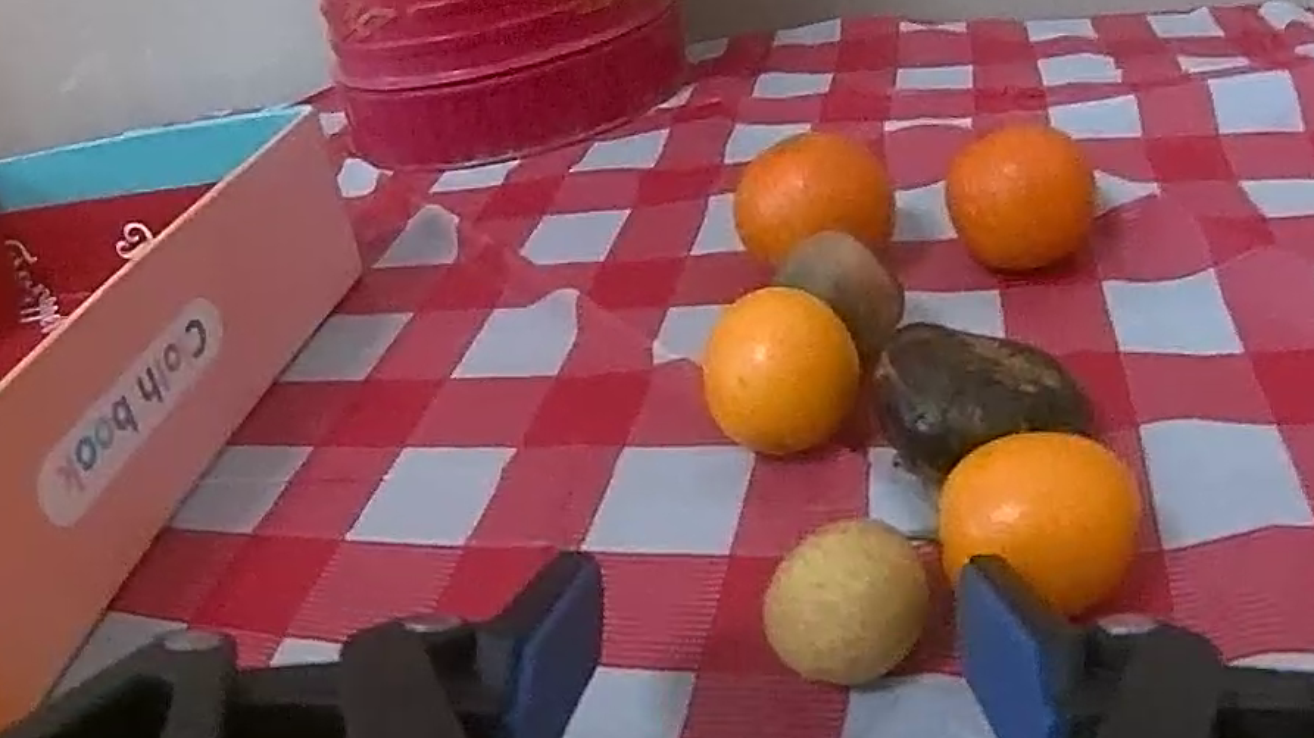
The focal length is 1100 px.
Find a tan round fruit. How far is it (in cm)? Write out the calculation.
Pixel: (846, 604)
Opposite edges: (787, 665), (909, 543)
Size in the image = √((909 − 787)² + (665 − 543)²) = 173 px
True size ≈ 2.7 cm
Distance from the camera = focal length × true size ÷ size in the image = 1100 × 2.7 ÷ 173 = 17.2 cm
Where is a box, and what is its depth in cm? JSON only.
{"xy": [44, 432], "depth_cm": 18.7}
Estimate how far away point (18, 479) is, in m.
0.179
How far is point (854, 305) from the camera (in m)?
0.236
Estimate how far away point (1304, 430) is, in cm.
20.8
